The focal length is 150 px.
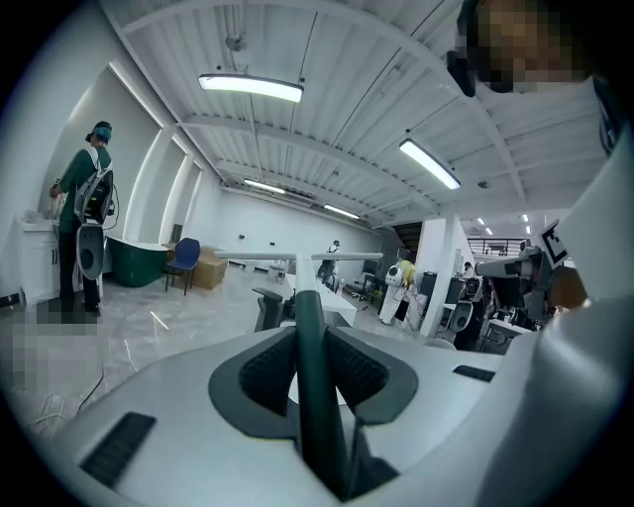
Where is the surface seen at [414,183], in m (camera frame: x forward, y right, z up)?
(2.584, 2.028, 1.447)

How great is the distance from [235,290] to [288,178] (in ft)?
10.296

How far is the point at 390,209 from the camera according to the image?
4.250 metres

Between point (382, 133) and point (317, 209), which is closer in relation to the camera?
point (382, 133)

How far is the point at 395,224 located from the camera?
434.9cm

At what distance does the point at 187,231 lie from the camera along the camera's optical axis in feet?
10.949

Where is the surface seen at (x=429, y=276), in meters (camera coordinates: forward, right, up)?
(3.183, 2.826, -0.574)

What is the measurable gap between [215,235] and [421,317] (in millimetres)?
6213

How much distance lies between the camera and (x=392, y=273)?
9.932ft

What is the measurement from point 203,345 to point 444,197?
15.598 feet

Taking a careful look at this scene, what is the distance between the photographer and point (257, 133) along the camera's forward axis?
1.937 meters

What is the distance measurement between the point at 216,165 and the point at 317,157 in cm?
280.8

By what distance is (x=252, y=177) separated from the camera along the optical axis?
391.1cm

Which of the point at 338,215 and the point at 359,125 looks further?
the point at 338,215

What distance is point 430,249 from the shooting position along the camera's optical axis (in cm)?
344.0

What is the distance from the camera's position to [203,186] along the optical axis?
3.393m

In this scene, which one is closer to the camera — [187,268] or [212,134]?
[187,268]

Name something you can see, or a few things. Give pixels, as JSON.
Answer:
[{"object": "dark green handle", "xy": [312, 376]}]
